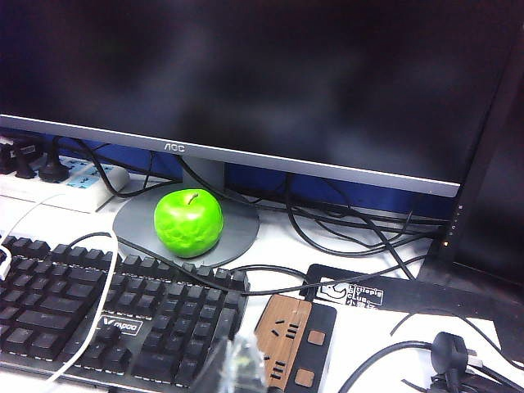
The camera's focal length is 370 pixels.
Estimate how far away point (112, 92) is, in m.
0.409
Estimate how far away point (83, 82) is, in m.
0.410
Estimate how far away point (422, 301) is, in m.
0.422
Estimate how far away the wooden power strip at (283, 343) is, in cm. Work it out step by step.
Actual size ≈ 6.4 cm
Edge pixels: (257, 338), (328, 353)
Apparent size = √((328 - 257)² + (353 - 338)²) = 73 px
Depth = focal length · actual size / apparent size = 370 · 6.4 / 73 = 32.4 cm
